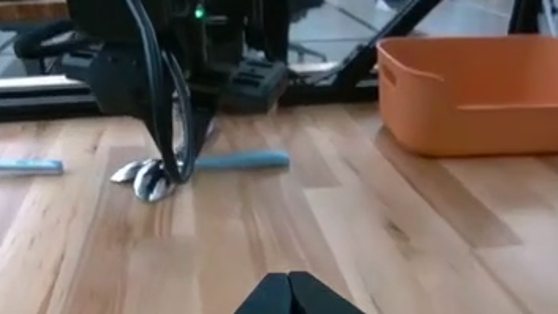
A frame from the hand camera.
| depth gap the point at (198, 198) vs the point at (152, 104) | 7.1 cm. |
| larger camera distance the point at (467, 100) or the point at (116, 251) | The point at (467, 100). |
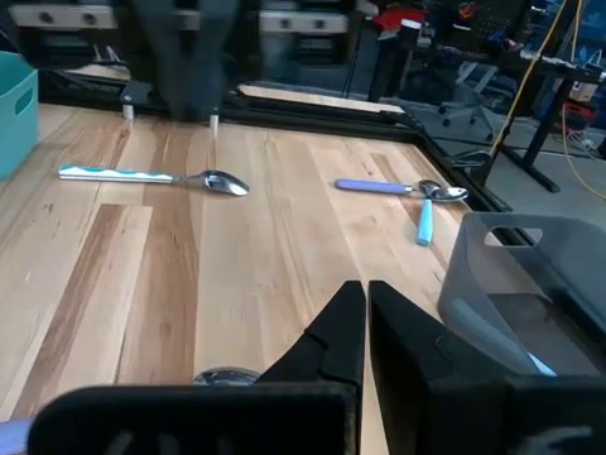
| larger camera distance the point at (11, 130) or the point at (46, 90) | The point at (46, 90). |
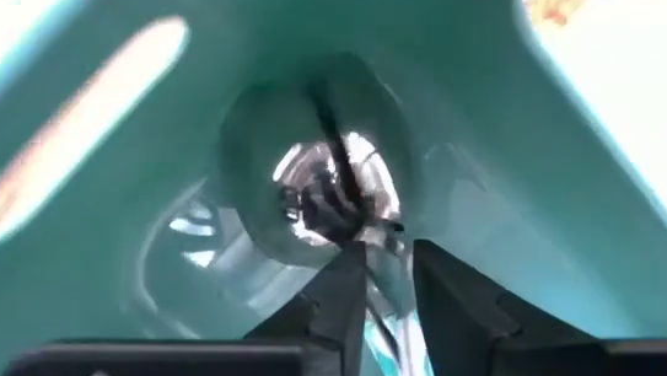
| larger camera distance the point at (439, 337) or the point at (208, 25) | The point at (208, 25). |
